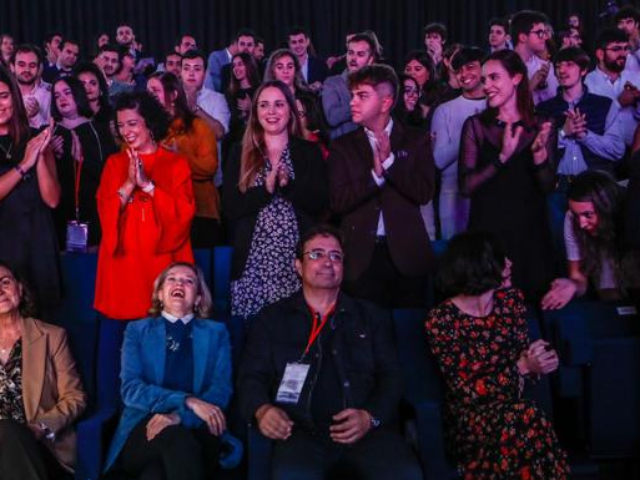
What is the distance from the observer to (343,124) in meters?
5.38

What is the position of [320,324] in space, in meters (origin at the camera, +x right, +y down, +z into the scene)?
(0.00, 0.30, 3.48)

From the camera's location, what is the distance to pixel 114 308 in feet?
12.8

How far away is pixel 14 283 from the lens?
11.8 ft

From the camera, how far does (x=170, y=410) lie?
133 inches

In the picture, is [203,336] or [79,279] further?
[79,279]

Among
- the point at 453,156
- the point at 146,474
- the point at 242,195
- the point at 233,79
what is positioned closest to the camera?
the point at 146,474

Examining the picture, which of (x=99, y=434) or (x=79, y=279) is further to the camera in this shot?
(x=79, y=279)

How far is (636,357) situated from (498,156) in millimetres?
941

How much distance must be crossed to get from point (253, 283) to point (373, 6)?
731 centimetres

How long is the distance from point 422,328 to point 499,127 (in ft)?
3.07

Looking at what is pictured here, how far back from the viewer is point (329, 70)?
293 inches

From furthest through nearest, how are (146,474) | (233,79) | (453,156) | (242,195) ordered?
(233,79) → (453,156) → (242,195) → (146,474)

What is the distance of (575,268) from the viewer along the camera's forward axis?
13.0 ft

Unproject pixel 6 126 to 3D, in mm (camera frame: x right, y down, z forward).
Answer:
(-1249, -453, 3961)

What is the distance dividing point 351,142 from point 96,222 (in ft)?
4.95

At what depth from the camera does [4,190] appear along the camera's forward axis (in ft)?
12.6

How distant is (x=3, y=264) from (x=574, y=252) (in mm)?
2194

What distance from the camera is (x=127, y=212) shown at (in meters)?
3.94

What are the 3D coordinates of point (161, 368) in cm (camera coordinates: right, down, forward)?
(-55, 45, 348)

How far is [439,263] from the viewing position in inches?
142

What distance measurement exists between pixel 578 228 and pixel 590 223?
3.6 inches

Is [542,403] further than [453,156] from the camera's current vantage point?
No
